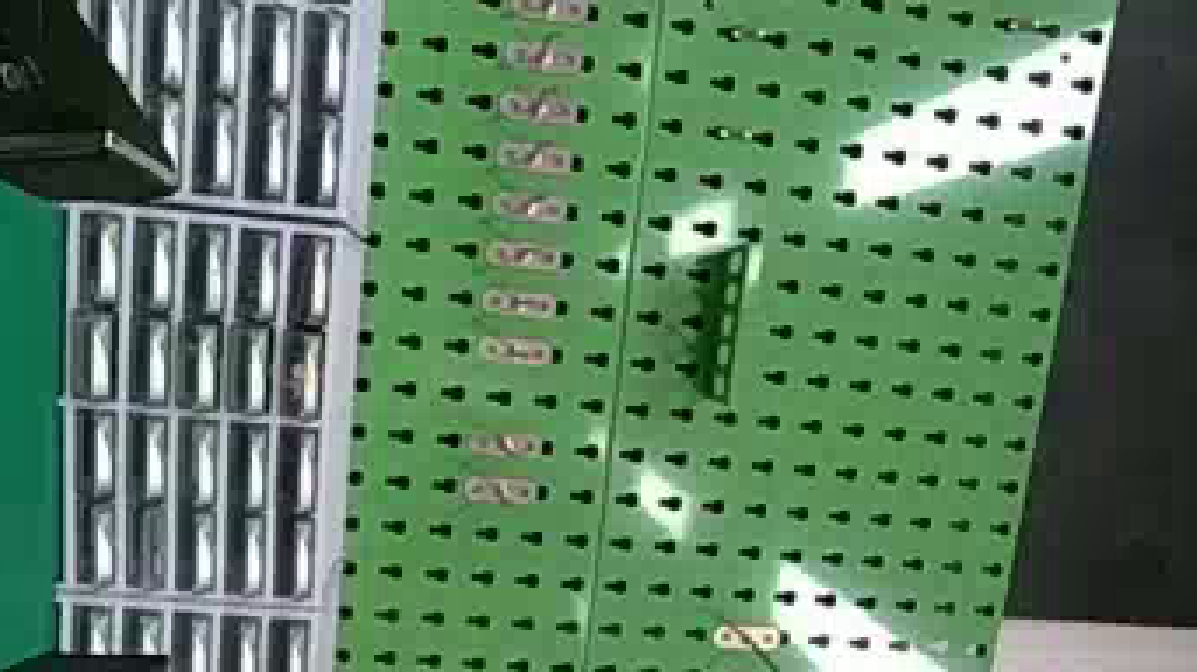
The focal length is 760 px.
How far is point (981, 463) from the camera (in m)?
0.86
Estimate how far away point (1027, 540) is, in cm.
95.9
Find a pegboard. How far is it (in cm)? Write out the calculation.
Location: (680, 635)
Edge pixels: (366, 374), (1036, 422)
Size in the image = sqrt((1036 - 366)**2 + (422 - 374)**2) = 672 px
Physical size ~ 75.6 cm
Distance = focal length * physical size / size in the image = 760 * 75.6 / 672 = 85.5 cm
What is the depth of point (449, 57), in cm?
75.5
